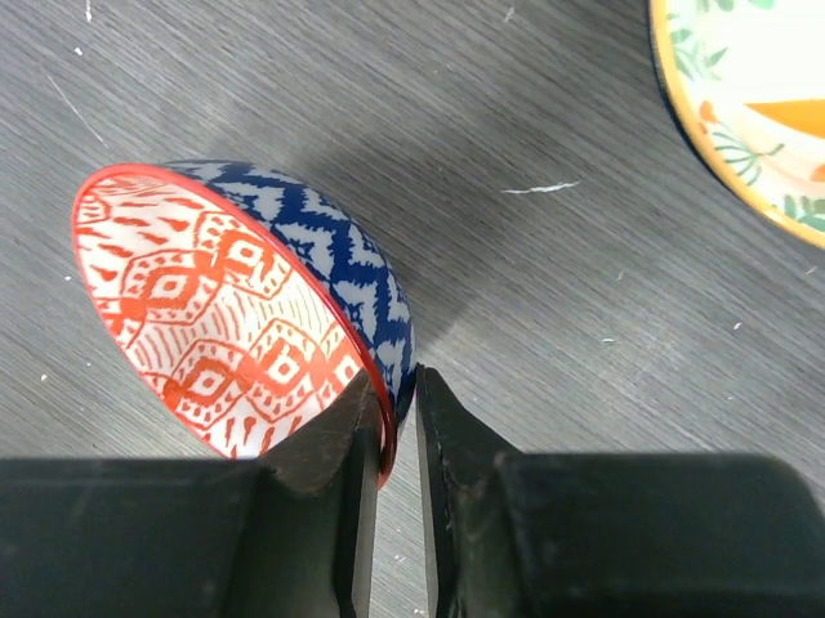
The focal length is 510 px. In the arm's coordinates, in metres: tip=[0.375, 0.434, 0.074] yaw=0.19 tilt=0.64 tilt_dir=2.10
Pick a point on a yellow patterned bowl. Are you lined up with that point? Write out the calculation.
Yellow patterned bowl: at (737, 61)
Where the gripper would land, going straight down: (434, 321)
Error right in the image ≈ 0.084 m
Error up in the image ≈ 0.085 m
Image right, in the arm's axes = (cos(yaw), sin(yaw)) = (cos(0.19), sin(0.19)) = (0.982, 0.189)
Image up, in the arm's axes = (-sin(yaw), cos(yaw)) = (-0.189, 0.982)
Move = error right × image right + error up × image up = 0.084 × (0.982, 0.189) + 0.085 × (-0.189, 0.982) = (0.066, 0.099) m
Target = tip + move = (0.375, 0.434) + (0.066, 0.099) = (0.441, 0.533) m
Distance to move = √(0.066² + 0.099²) = 0.119 m
Lined up (within 0.02 m)? 0.119 ≥ 0.02, so no
